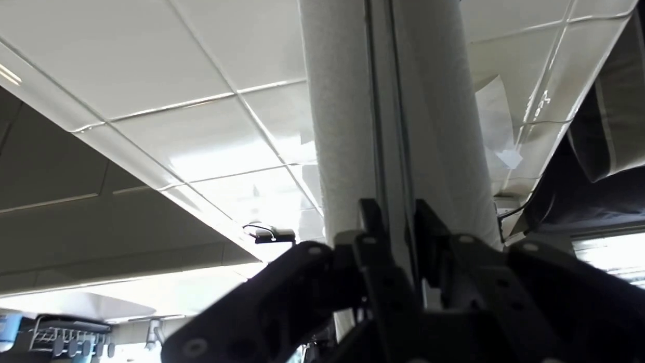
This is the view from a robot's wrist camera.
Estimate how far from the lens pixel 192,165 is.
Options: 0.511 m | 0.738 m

0.511 m

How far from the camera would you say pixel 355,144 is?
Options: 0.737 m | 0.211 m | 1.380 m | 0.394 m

0.211 m

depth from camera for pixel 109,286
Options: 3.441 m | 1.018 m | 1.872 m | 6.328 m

1.018 m

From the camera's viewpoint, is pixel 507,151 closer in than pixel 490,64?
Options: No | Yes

No

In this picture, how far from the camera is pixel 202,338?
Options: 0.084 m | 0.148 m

0.084 m

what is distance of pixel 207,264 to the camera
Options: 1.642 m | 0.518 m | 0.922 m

0.922 m

